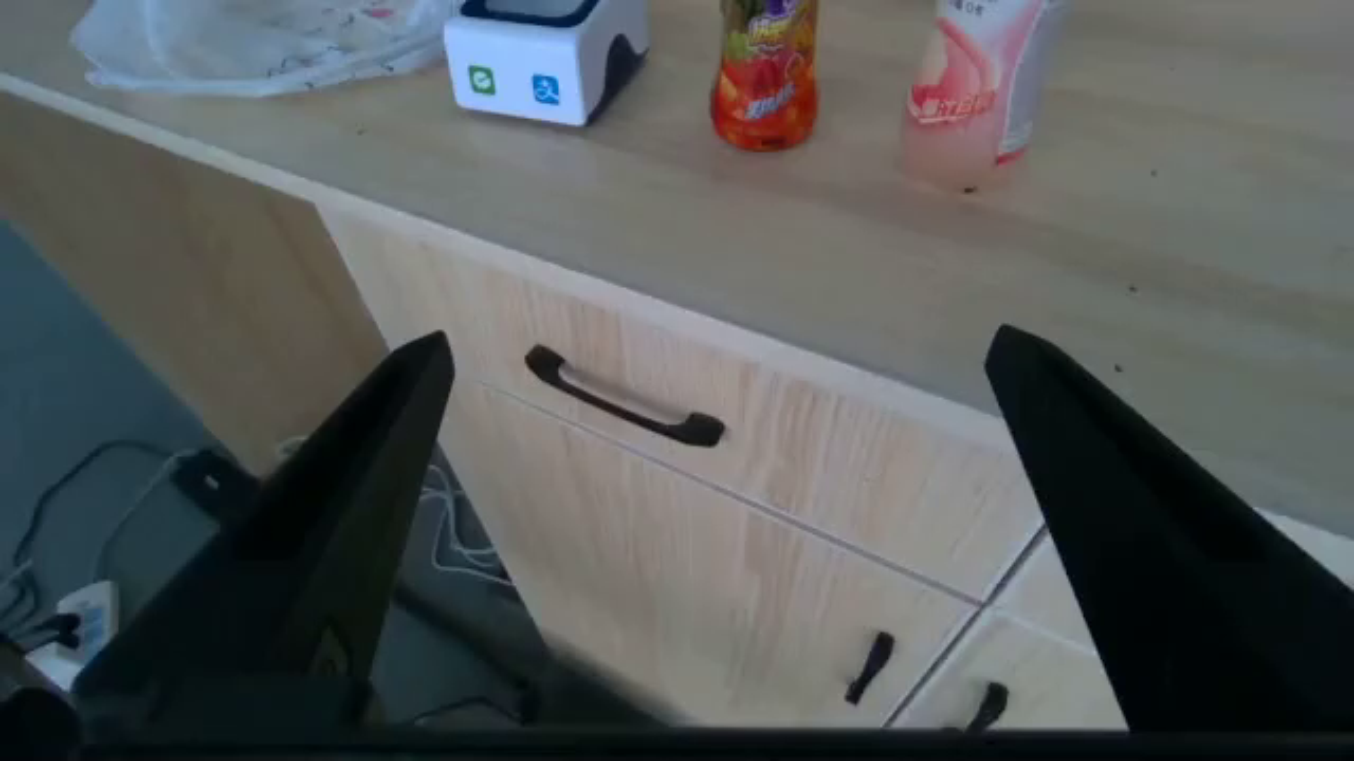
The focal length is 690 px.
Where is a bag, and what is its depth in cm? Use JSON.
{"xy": [246, 49], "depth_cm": 54.0}
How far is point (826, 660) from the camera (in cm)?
60.8
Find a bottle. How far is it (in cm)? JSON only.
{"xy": [764, 98], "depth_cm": 38.5}
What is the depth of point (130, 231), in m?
1.07
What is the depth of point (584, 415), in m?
0.46
